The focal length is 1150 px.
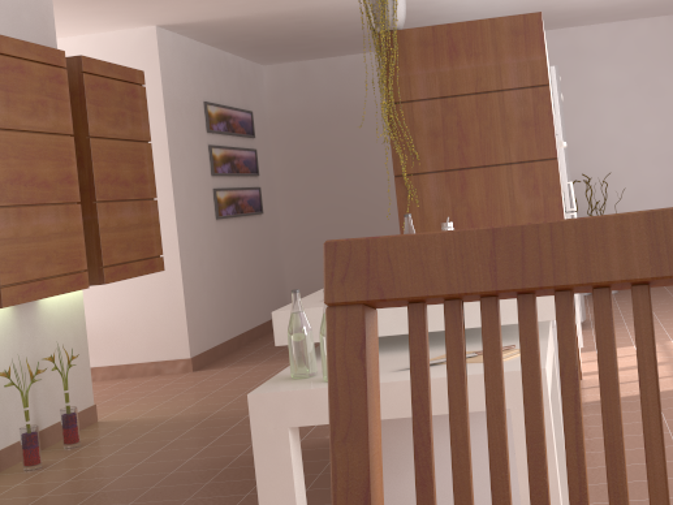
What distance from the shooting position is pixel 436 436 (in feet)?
10.8

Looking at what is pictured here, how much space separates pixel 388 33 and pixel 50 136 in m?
1.87

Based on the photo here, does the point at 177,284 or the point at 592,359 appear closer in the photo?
the point at 592,359

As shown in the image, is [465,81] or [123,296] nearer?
[465,81]

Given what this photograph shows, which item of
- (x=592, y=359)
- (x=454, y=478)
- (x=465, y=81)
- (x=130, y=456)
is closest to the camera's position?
(x=454, y=478)

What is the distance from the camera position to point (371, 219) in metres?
11.1

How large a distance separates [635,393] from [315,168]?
6018 mm

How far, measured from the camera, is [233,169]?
32.5 feet

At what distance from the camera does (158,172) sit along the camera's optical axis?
27.5 ft

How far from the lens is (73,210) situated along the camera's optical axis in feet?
19.1

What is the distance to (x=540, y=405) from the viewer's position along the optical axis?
3.01ft

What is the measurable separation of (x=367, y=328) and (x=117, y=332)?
25.4 ft

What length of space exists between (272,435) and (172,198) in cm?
564

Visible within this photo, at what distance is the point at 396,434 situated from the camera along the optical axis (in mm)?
3321

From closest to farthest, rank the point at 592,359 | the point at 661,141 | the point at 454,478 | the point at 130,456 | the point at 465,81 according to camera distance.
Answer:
the point at 454,478, the point at 130,456, the point at 465,81, the point at 592,359, the point at 661,141

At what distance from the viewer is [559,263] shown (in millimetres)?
913

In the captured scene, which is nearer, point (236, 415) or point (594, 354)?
point (236, 415)

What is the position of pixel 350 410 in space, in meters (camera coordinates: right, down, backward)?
(0.01, 0.13, -0.96)

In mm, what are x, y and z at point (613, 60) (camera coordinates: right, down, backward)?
(2599, -1798, -10594)

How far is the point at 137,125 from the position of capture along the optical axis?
22.2 feet

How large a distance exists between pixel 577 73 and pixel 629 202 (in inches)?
51.5

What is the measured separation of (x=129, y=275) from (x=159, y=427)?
0.84 m

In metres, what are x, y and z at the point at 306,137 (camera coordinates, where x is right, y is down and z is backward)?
(-0.29, -1.12, -11.21)
